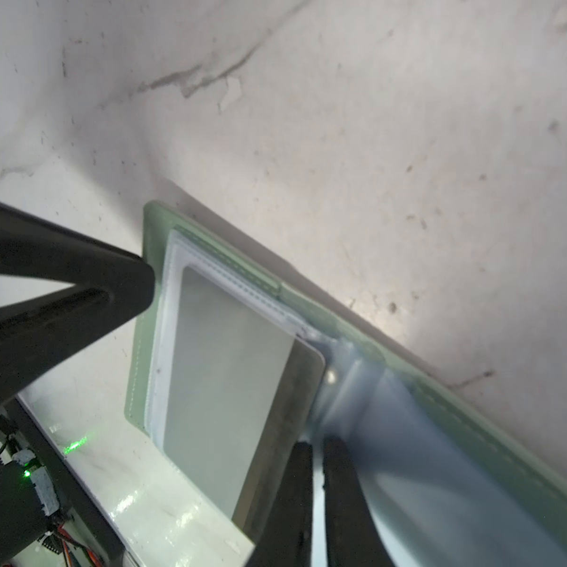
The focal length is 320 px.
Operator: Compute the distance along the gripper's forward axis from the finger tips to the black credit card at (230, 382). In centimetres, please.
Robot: approximately 2.5 cm
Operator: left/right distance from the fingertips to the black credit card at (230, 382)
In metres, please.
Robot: left by 0.031 m
